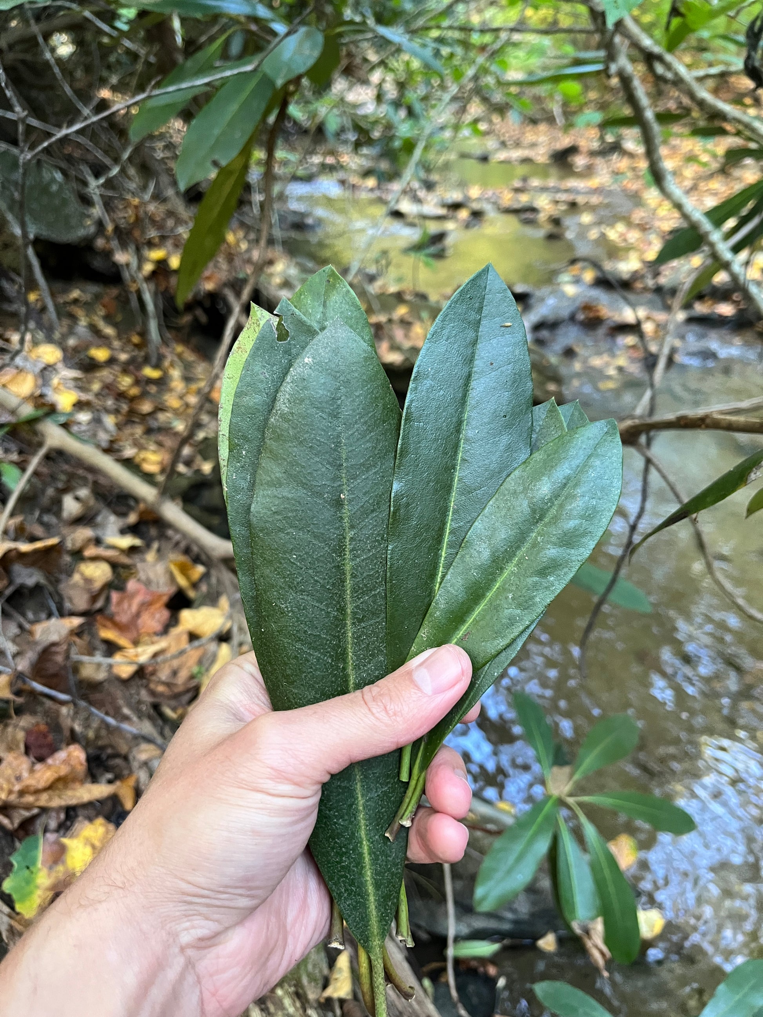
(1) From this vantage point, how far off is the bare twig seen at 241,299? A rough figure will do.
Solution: Approximately 42 centimetres
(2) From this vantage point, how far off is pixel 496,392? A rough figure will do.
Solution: Approximately 25 centimetres
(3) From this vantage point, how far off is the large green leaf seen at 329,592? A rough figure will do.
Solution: Approximately 24 centimetres
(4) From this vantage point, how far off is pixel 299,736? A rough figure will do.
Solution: Approximately 24 centimetres
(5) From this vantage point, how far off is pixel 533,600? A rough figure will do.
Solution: Approximately 24 centimetres
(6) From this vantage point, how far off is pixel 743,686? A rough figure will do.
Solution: Approximately 59 centimetres
